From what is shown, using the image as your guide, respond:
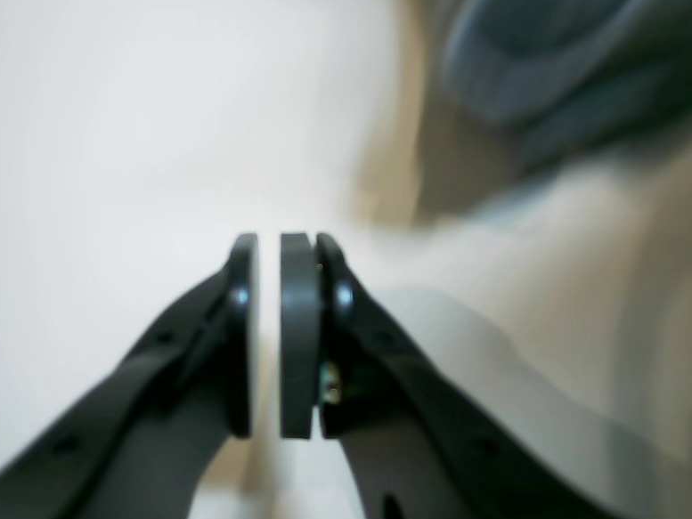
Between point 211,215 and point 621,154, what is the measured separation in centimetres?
13.5

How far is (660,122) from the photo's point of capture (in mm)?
151

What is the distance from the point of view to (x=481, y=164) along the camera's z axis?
162 millimetres

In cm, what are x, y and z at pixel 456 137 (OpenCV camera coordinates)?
(3.5, -3.9, 16.5)

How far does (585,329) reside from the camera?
149 millimetres

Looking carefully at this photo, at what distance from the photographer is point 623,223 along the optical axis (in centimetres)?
15.0

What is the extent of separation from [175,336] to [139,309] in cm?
12.2

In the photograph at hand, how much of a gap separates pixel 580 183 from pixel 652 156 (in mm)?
19

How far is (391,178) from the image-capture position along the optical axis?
169mm

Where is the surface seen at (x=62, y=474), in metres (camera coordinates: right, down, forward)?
(-0.033, 0.025, 0.051)

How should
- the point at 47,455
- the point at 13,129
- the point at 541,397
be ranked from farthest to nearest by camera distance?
1. the point at 13,129
2. the point at 541,397
3. the point at 47,455

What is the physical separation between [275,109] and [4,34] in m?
0.157

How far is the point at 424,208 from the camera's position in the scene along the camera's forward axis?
0.542ft

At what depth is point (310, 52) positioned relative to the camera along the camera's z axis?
18.1 cm

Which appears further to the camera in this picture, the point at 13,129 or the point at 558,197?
the point at 13,129

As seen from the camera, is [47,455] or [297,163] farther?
[297,163]

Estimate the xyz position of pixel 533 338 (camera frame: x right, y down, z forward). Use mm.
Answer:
(55, 24, 153)

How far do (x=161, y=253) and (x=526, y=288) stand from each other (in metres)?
0.134

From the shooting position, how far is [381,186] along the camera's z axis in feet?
0.556

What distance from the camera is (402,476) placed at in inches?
2.86

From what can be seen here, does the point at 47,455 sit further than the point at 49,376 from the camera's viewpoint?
No

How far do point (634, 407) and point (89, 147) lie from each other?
22.2cm

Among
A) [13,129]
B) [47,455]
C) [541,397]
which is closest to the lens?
[47,455]
